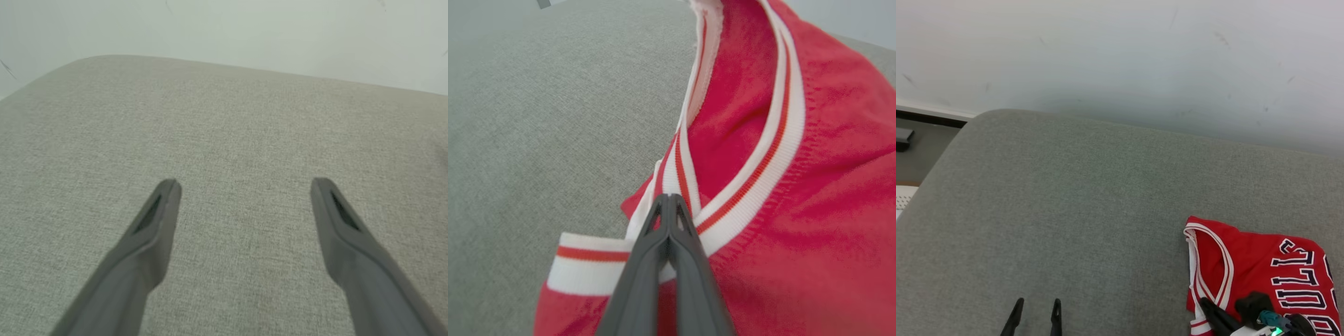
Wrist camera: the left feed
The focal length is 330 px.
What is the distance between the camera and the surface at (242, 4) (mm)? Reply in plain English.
The distance between the lens and the surface at (242, 4) is 657 mm.
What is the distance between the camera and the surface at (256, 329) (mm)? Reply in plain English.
The distance between the lens and the surface at (256, 329) is 170 mm.
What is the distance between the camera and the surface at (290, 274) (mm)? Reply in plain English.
The distance between the lens and the surface at (290, 274) is 191 mm.
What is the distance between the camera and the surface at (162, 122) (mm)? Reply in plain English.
The distance between the lens and the surface at (162, 122) is 313 mm.
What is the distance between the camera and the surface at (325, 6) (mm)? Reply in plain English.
The distance between the lens and the surface at (325, 6) is 629 mm.
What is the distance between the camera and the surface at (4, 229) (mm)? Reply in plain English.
The distance between the lens and the surface at (4, 229) is 220 mm.
